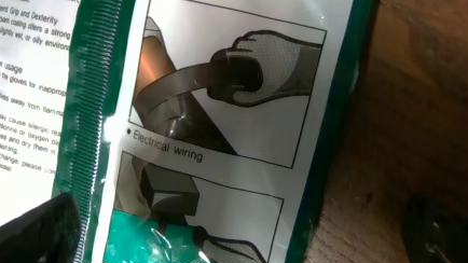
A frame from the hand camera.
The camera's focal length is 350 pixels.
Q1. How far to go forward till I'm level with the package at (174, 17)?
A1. about 28mm

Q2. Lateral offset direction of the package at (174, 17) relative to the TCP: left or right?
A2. left

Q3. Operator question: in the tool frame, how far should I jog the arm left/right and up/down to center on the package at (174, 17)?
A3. 18mm left and 50mm up

